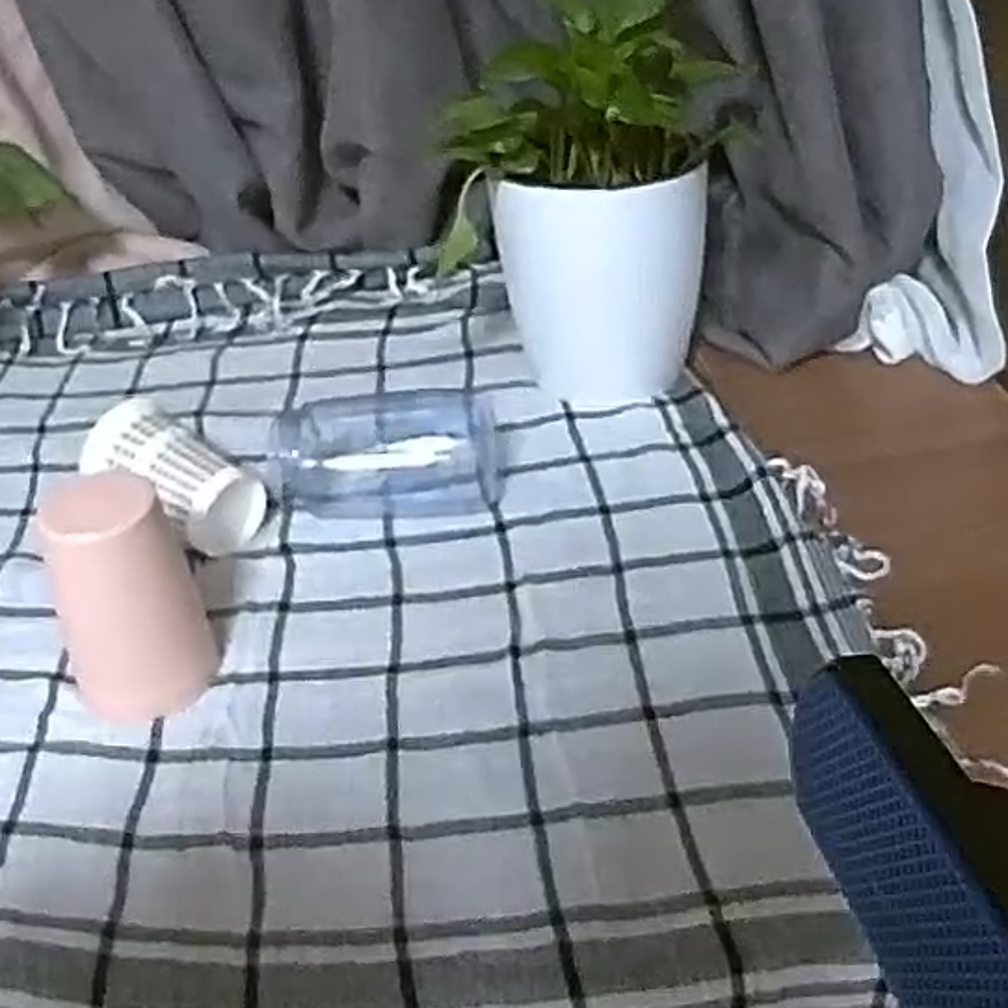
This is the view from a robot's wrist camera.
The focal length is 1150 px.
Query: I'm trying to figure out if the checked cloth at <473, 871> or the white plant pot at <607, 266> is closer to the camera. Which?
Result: The checked cloth.
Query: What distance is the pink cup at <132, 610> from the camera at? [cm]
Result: 50.7 centimetres.
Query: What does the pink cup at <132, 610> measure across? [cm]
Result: 6.7 centimetres.
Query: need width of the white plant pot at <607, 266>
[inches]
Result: 4.9 inches.
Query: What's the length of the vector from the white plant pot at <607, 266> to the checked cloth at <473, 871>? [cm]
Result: 37.9 centimetres.
